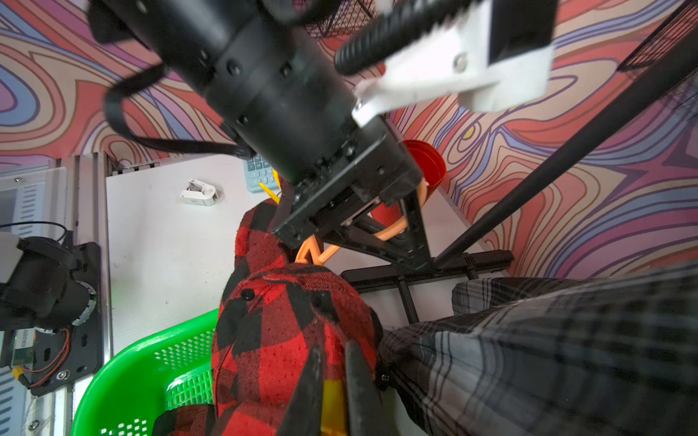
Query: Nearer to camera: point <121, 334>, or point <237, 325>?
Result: point <237, 325>
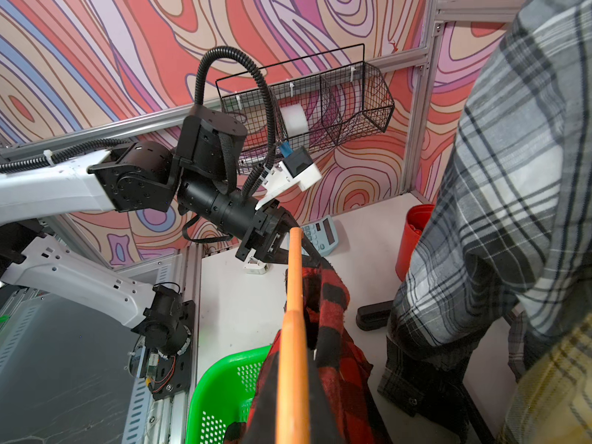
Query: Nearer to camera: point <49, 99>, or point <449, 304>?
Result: point <449, 304>
